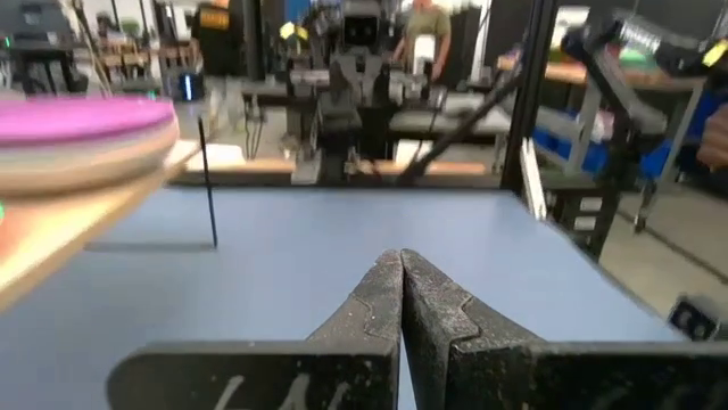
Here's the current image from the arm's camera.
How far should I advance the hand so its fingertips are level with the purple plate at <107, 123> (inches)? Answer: around 7.9 inches
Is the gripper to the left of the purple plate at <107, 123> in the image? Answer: no
